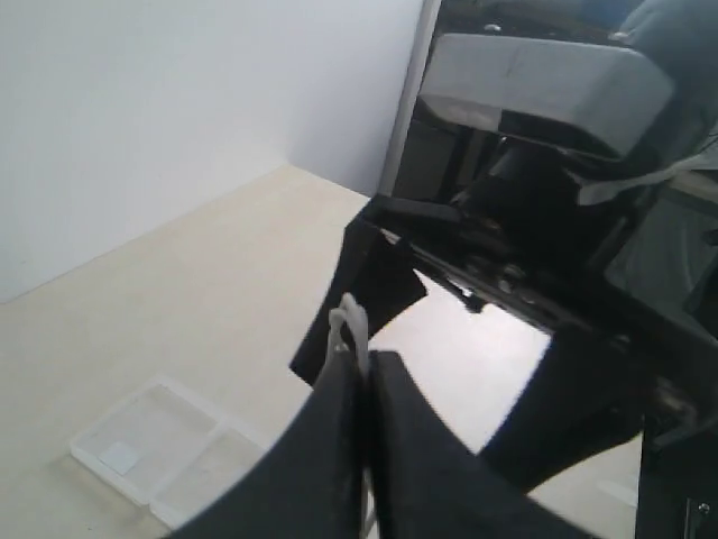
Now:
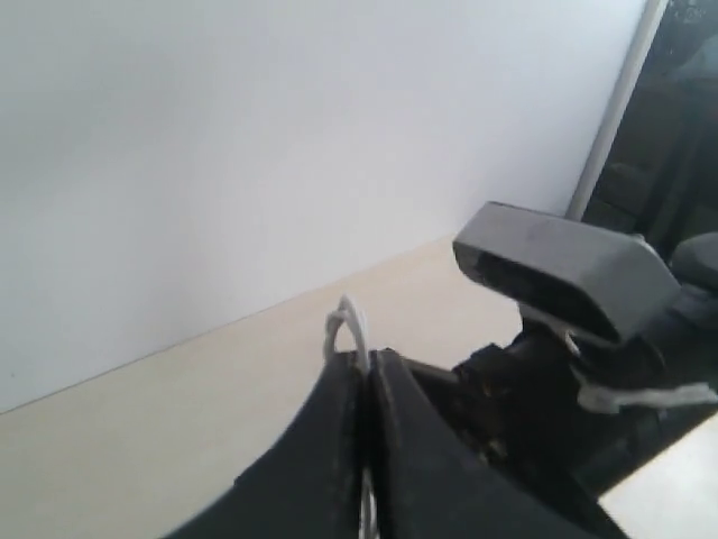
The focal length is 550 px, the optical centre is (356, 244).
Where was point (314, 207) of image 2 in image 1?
[112, 148]
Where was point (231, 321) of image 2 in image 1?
[31, 287]
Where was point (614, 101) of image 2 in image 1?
[421, 21]
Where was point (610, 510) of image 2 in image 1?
[435, 398]
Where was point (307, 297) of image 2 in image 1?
[123, 248]
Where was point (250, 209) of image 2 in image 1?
[28, 156]
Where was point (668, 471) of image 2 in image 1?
[481, 355]
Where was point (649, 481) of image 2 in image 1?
[466, 367]
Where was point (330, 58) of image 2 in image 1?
out of view
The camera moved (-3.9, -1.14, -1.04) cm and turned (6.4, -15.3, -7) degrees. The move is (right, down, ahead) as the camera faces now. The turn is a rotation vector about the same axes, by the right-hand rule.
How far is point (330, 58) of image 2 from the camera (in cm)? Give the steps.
In image 1: out of view, so can't triangulate
Depth by eye ≈ 66.4 cm
